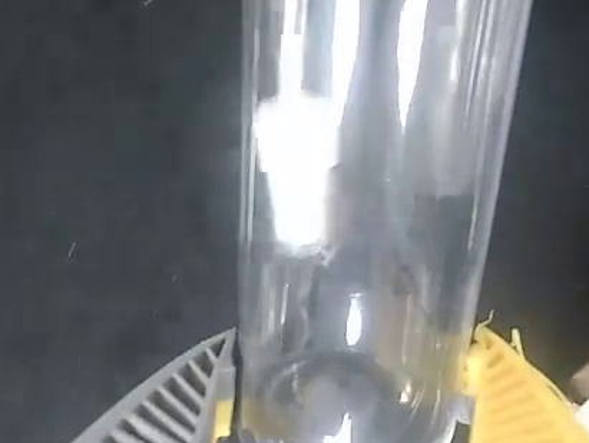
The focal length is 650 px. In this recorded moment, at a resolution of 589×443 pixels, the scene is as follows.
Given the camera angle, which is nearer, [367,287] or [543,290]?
[367,287]

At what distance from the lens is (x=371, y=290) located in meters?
0.109

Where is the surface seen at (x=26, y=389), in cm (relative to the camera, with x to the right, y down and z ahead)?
(-9.3, 5.8, 22.9)

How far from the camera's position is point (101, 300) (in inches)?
8.46

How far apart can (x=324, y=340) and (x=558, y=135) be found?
0.368 ft

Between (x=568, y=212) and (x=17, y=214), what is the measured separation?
168 mm

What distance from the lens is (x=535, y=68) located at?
180 mm

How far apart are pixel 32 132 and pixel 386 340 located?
13.4 cm

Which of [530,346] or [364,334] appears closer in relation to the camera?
[364,334]

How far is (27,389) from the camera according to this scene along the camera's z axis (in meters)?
0.229

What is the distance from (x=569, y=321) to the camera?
8.11 inches

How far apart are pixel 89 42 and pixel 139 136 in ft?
0.093

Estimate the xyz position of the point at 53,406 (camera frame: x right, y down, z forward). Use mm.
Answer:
(-84, 65, 231)

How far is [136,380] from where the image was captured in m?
0.225

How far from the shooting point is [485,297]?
8.05 inches

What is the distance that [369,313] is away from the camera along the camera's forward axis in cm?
11.0

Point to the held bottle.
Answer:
(373, 179)
